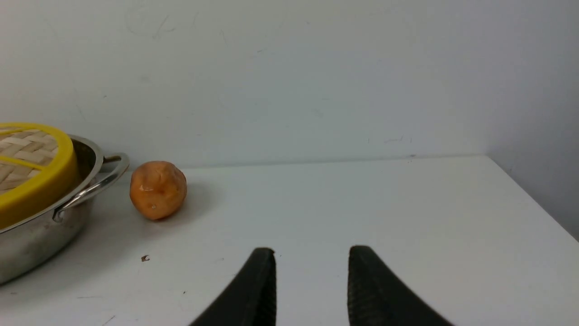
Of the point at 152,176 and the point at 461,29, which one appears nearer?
the point at 152,176

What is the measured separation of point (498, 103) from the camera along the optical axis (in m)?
0.564

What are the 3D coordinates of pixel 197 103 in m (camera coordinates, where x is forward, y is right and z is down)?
(0.556, -0.136, -0.091)

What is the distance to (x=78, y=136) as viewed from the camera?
1.729 ft

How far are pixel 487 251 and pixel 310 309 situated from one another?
0.194m

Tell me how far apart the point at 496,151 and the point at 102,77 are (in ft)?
1.819

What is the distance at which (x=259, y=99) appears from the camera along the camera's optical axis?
556 millimetres

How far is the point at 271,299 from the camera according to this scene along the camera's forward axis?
0.343ft

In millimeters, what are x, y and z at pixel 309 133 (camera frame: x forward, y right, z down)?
(582, 16, -53)

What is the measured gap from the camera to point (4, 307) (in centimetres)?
36.8

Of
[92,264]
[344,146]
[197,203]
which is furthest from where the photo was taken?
[344,146]

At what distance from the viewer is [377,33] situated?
51.6cm

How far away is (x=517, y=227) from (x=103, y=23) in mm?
535

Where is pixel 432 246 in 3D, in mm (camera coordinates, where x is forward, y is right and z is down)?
(422, 138, 78)

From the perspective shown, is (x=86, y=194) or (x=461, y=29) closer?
(x=86, y=194)

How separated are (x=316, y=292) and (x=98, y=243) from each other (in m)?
0.246

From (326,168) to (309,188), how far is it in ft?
0.195

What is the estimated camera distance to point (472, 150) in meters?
0.599

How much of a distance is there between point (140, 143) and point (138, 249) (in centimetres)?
19.9

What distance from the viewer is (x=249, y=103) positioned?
1.830ft

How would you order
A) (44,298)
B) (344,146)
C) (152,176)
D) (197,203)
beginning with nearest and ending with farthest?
1. (44,298)
2. (152,176)
3. (197,203)
4. (344,146)

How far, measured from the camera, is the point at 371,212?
48.0 centimetres

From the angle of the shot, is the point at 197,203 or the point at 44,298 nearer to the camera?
the point at 44,298
